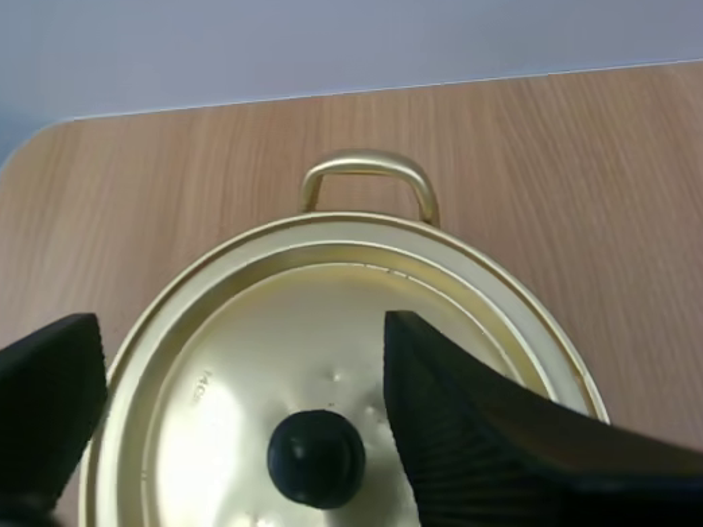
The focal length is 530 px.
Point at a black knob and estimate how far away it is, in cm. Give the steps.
Position in the image: (314, 446)
Opposite edges: (267, 459), (364, 459)
Size in the image = 364 − 267 = 97 px
Physical size ≈ 2.8 cm
Distance = focal length × physical size ÷ size in the image = 530 × 2.8 ÷ 97 = 15.3 cm
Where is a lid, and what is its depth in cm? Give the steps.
Position in the image: (264, 337)
Opposite edges: (81, 504), (501, 270)
Size in the image = √((501 − 81)² + (504 − 270)²) = 481 px
Physical size ≈ 16.5 cm
Distance = focal length × physical size ÷ size in the image = 530 × 16.5 ÷ 481 = 18.2 cm
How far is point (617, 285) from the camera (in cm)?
24.1
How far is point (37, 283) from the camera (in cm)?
31.3
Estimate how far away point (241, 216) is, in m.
0.302
